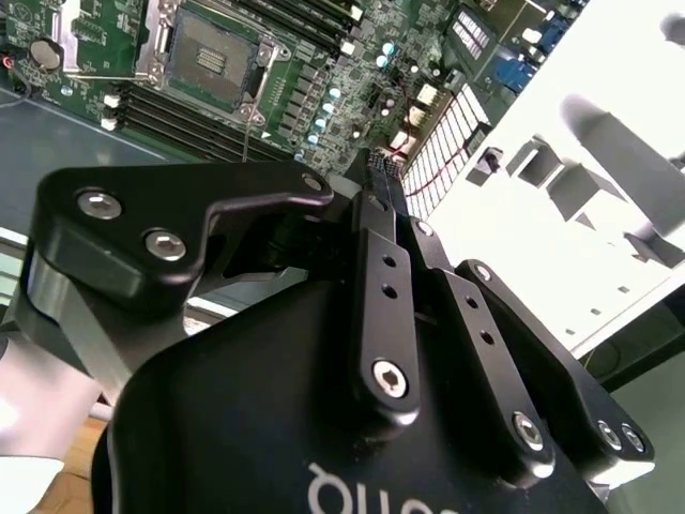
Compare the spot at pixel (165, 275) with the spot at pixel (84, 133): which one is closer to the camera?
The spot at pixel (165, 275).
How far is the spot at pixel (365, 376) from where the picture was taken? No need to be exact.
3 in.
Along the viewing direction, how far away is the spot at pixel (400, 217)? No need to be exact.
5 in.
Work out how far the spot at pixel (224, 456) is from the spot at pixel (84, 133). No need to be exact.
14 in.
